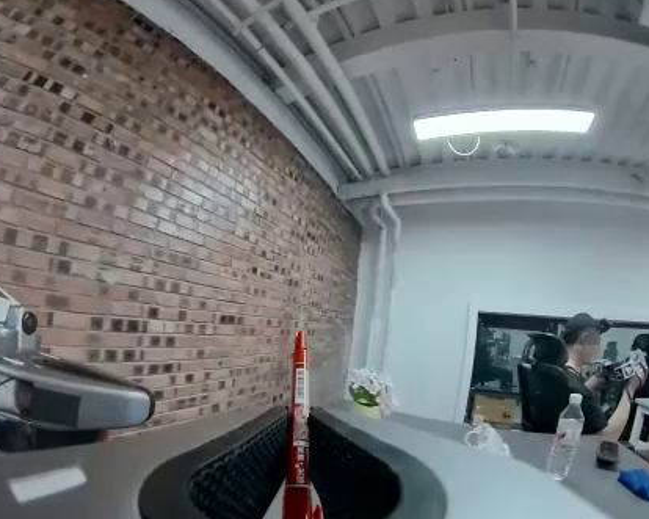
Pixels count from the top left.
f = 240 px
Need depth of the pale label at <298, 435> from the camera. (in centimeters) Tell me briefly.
The depth of the pale label at <298, 435> is 8.8 centimeters.

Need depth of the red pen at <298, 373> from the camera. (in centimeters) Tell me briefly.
The depth of the red pen at <298, 373> is 11.7 centimeters.

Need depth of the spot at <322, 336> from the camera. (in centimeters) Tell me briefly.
The depth of the spot at <322, 336> is 207.8 centimeters.

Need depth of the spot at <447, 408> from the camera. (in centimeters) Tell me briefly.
The depth of the spot at <447, 408> is 201.6 centimeters.

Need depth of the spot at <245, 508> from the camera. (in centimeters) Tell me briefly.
The depth of the spot at <245, 508> is 5.4 centimeters.

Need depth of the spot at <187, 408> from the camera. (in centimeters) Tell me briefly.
The depth of the spot at <187, 408> is 87.5 centimeters.

